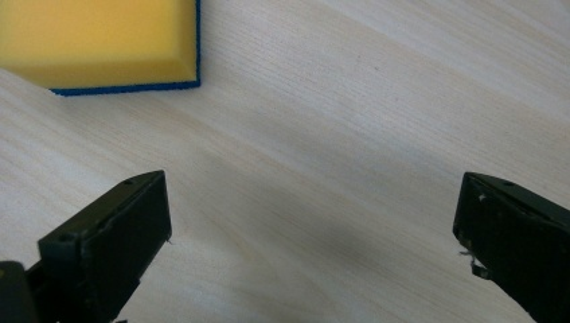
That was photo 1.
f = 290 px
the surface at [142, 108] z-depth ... 14 centimeters.
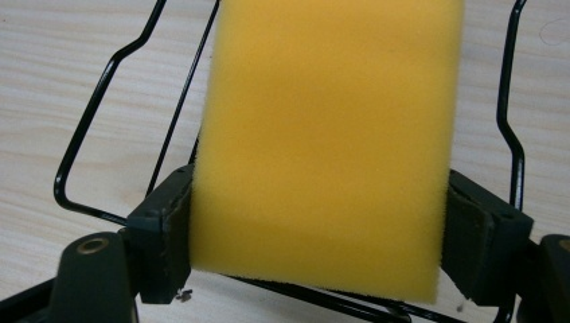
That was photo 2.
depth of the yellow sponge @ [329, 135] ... 8 centimeters.
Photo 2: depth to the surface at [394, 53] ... 8 centimeters.
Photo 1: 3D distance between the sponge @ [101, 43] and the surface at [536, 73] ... 20 centimeters.
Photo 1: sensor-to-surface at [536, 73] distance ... 15 centimeters.
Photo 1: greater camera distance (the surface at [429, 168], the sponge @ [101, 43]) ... The surface at [429, 168].
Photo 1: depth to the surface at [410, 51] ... 15 centimeters.
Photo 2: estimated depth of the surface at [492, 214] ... 7 centimeters.
